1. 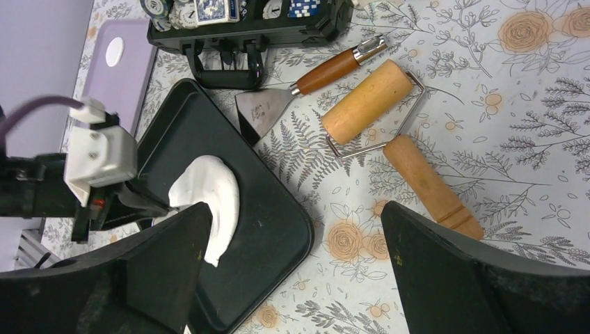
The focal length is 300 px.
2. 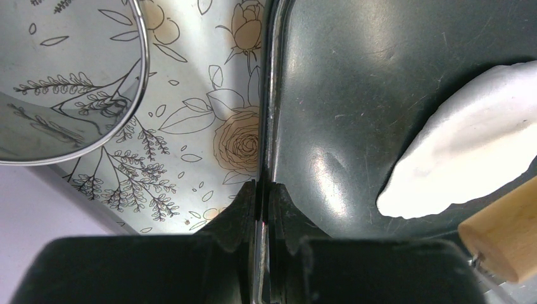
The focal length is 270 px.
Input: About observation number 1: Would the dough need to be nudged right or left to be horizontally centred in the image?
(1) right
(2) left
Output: 1
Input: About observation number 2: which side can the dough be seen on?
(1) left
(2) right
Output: 2
